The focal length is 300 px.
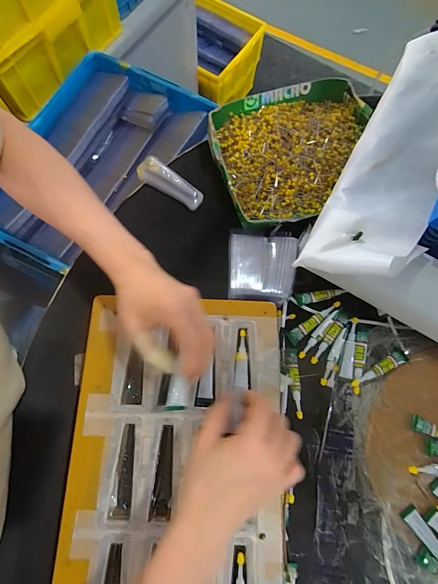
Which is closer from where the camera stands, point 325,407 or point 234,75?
point 325,407

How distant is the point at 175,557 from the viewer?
22.8 centimetres

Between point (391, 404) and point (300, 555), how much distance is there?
20.7 cm

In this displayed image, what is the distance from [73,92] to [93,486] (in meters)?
0.844

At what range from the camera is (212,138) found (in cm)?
44.8

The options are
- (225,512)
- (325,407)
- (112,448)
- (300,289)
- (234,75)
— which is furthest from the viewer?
(234,75)

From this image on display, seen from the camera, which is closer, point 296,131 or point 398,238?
point 398,238

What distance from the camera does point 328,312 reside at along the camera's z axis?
0.415 meters

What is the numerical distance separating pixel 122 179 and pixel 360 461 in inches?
27.09

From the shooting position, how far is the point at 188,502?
0.793 ft

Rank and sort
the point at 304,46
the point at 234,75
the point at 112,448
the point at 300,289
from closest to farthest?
1. the point at 112,448
2. the point at 300,289
3. the point at 234,75
4. the point at 304,46

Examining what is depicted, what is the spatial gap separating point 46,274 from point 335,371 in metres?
0.652

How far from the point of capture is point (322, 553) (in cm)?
34.9

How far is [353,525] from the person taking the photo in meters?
0.359

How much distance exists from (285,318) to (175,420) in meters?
0.190

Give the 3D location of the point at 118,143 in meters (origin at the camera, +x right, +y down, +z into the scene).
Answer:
(-0.244, -0.362, 0.741)

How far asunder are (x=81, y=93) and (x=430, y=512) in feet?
3.354

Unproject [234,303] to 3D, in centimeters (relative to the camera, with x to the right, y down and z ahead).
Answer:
(1.9, 1.4, 38.3)

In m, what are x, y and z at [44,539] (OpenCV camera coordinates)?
(-0.183, 0.259, 0.318)

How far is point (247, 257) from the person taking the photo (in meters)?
0.427

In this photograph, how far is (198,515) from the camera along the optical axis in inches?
9.33

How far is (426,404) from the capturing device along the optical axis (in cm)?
39.6
